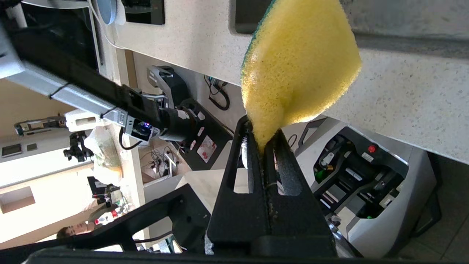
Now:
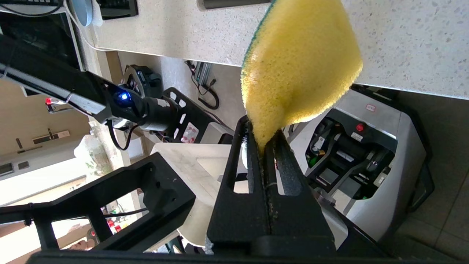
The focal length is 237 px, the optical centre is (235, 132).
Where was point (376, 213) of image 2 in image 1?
[380, 234]
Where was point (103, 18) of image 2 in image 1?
[127, 20]
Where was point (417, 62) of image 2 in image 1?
[453, 130]
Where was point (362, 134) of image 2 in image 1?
[373, 155]
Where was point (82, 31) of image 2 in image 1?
[103, 27]
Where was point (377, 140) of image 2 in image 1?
[388, 164]
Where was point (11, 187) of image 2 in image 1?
[19, 168]
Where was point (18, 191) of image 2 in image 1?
[25, 173]
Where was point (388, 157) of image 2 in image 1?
[397, 179]
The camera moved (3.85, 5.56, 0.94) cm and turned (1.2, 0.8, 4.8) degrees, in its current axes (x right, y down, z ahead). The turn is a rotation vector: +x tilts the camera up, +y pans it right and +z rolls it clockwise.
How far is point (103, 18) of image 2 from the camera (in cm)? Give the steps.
In image 1: (127, 20)
Lens distortion: small
With the camera's turn undone = (127, 20) rotated by (-1.2, -0.8, -4.8) degrees = (115, 35)
Disparity in y = 35 - 18 = 17 px
Pixels from centre = 35 - 132 = -97 px
Depth = (focal length · move down - pixels from centre · move ahead) / disparity = (237 · 5.56 - (-97) · 0.94) / 17 = (1317.72 - (-91.18)) / 17 = 1408.9 / 17 = 82.9 cm
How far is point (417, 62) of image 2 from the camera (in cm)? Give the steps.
In image 1: (453, 130)
Lens distortion: small
With the camera's turn undone = (453, 130) rotated by (-1.2, -0.8, -4.8) degrees = (446, 117)
Disparity in y = 117 - 62 = 55 px
Pixels from centre = 117 - 132 = -15 px
Depth = (focal length · move down - pixels from centre · move ahead) / disparity = (237 · 5.56 - (-15) · 0.94) / 55 = (1317.72 - (-14.1)) / 55 = 1331.82 / 55 = 24.2 cm
